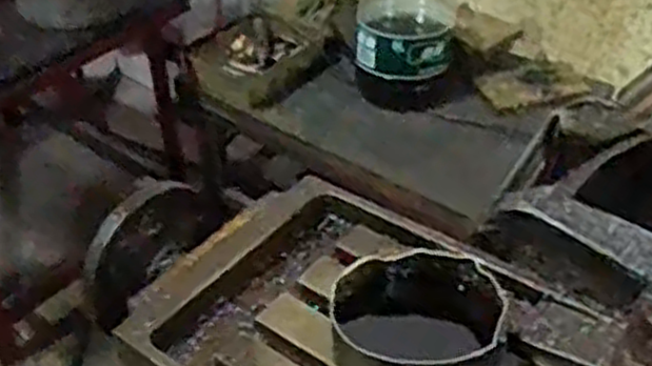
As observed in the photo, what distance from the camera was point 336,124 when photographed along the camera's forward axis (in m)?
1.62

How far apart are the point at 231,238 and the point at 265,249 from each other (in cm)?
3.1

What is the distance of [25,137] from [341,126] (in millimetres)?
1426

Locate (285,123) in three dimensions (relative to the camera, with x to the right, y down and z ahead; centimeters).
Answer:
(-7.9, -11.3, 155.4)

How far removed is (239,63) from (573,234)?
112.4cm

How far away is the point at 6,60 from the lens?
132.6cm

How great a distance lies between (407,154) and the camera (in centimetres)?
162.6

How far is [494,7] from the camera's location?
6.324 feet

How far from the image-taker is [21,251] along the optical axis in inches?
77.97

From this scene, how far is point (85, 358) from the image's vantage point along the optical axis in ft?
5.63

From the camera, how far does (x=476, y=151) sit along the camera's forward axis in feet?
5.35

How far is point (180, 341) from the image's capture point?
2.079 ft

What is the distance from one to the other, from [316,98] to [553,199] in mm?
1126

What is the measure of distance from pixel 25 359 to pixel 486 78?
1144 millimetres

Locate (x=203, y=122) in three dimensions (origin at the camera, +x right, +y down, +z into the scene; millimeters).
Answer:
(-296, -146, 1944)

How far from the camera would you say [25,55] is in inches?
52.60

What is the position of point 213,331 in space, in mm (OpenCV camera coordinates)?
(-91, 120, 652)

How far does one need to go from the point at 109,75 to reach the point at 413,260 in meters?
2.28
